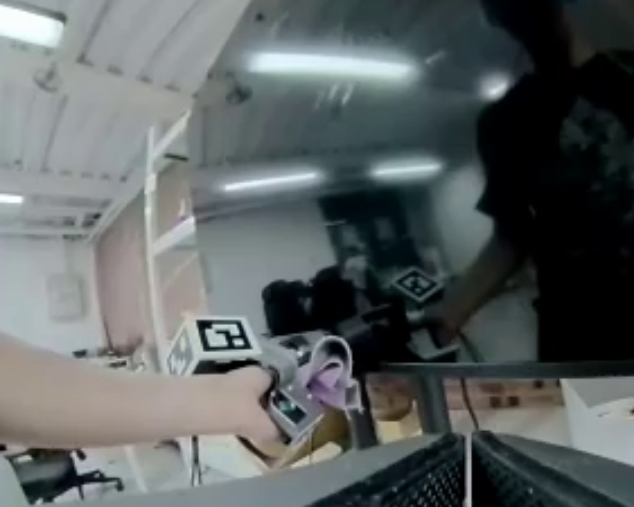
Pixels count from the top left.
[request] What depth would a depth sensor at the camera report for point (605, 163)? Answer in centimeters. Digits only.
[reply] 16.8
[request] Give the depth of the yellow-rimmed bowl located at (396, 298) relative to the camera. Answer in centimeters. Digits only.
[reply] no yellow-rimmed bowl in this image
